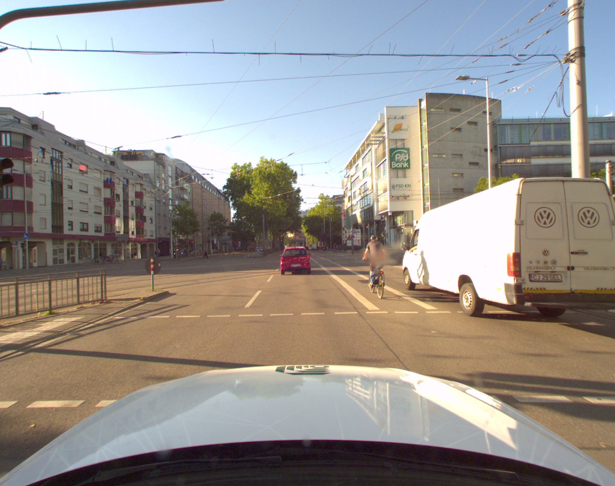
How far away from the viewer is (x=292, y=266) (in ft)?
54.5

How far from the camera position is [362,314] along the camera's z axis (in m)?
6.77

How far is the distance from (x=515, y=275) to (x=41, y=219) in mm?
47395

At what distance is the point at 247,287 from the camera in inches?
449

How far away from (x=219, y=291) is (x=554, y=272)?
8709mm

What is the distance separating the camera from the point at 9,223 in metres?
33.2

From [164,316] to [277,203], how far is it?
49.2 metres

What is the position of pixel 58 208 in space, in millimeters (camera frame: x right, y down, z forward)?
(-31763, -4315, 40718)

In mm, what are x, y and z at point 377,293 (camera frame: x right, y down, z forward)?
(1988, 1448, 9507)

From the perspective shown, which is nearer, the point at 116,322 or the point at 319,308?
the point at 116,322

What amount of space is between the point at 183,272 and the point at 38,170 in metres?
30.2

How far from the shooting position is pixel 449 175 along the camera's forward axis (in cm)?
5336

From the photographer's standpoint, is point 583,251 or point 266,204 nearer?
point 583,251

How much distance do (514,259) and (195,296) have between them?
8.02m

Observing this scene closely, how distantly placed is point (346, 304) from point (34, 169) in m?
44.3

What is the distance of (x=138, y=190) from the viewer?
202 ft

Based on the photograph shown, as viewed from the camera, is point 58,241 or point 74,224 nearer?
point 58,241

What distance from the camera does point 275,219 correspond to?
2210 inches

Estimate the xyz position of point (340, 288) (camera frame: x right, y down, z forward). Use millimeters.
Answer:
(1066, 1476, 10780)

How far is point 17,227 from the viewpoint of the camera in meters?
33.5

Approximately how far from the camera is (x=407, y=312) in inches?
274

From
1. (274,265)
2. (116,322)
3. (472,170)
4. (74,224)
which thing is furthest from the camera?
(472,170)

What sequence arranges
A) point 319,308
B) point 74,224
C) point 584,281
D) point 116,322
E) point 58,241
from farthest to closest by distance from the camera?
1. point 74,224
2. point 58,241
3. point 319,308
4. point 116,322
5. point 584,281
